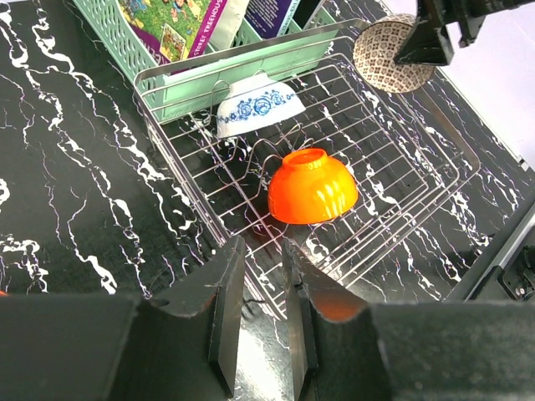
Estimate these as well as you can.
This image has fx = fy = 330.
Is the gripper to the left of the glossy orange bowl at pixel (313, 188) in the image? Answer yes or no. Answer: yes
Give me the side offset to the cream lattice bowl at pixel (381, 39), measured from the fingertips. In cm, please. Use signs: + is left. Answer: -15
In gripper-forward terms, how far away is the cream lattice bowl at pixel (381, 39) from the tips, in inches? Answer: 15
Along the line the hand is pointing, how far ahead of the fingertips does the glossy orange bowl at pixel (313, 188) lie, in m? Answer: 0.17
